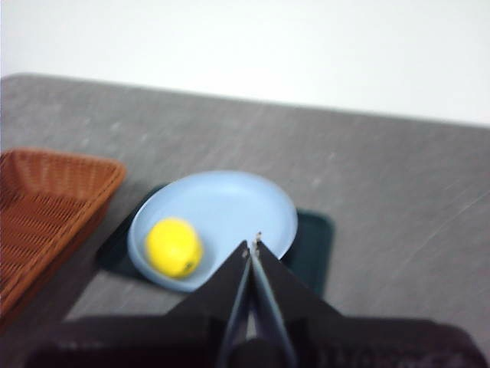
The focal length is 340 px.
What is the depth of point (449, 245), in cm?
42.6
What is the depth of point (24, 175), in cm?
48.6
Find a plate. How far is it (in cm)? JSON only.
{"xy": [230, 207], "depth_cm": 46.8}
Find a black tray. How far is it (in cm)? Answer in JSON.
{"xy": [310, 245], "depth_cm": 42.2}
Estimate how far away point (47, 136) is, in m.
0.648
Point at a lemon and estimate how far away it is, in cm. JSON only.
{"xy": [174, 247], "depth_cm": 35.4}
